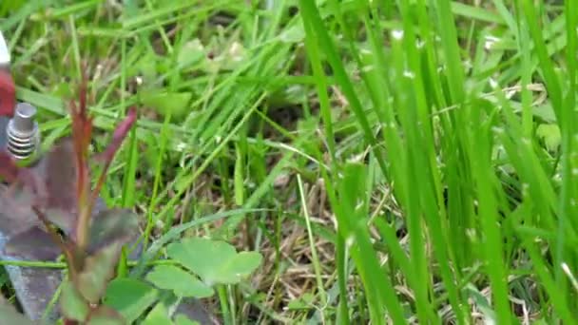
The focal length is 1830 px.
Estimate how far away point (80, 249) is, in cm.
51.7
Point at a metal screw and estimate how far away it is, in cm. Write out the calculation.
Location: (23, 131)
Opposite edges: (21, 158), (25, 103)
Size in pixels = √((25 − 21)² + (158 − 103)²) = 55 px
Actual size ≈ 2.0 cm
Depth = focal length × actual size ÷ size in pixels = 1830 × 2.0 ÷ 55 = 66.5 cm
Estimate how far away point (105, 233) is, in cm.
52.8
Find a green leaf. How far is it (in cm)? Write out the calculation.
Location: (214, 259)
Opposite edges: (167, 250), (256, 268)
Size in pixels = √((256 − 167)² + (268 − 250)²) = 91 px
Actual size ≈ 2.9 cm
Depth = focal length × actual size ÷ size in pixels = 1830 × 2.9 ÷ 91 = 58.3 cm
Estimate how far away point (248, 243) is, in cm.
64.6
